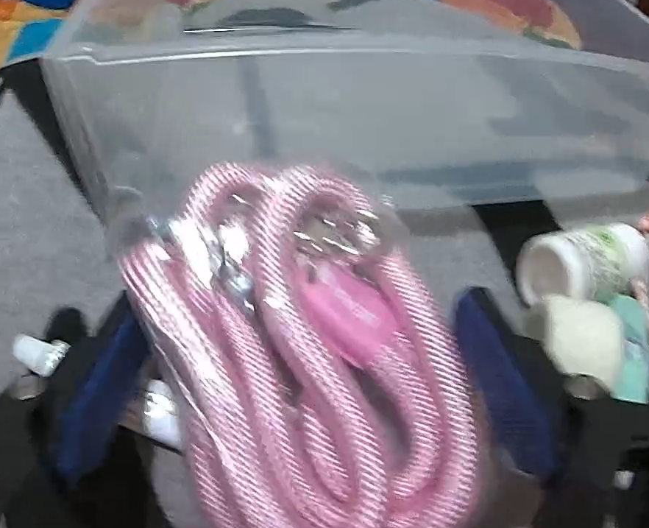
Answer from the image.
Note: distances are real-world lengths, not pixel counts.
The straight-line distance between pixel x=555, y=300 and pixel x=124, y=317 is 11.2 centimeters.
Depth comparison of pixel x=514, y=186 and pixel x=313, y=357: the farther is pixel x=514, y=186.
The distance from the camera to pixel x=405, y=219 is 16.9 centimeters.
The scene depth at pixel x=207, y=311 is 10.8 centimeters.
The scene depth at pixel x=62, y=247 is 14.7 centimeters.
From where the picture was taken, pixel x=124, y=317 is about 10.1 centimeters away.
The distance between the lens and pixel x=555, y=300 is 11.5 centimeters.
